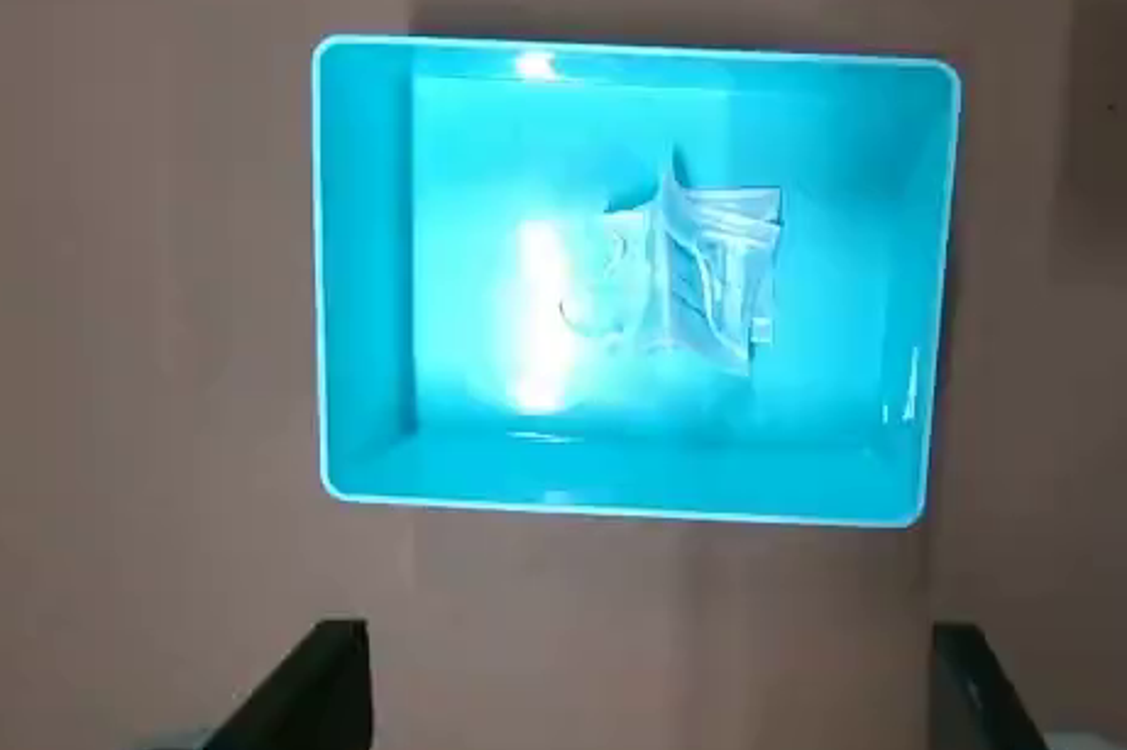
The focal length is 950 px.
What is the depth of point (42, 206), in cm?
57.7
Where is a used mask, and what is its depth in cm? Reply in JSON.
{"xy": [680, 267], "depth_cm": 55.5}
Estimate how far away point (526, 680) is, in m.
0.625
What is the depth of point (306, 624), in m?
0.620
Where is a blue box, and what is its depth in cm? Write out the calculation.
Position in the image: (358, 289)
Endpoints: (316, 268), (942, 295)
Size in pixels = sqrt((942 - 316)**2 + (295 - 268)**2) = 627 px
Physical size ~ 32.4 cm
Depth = focal length * physical size / size in pixels = 950 * 32.4 / 627 = 49.1 cm
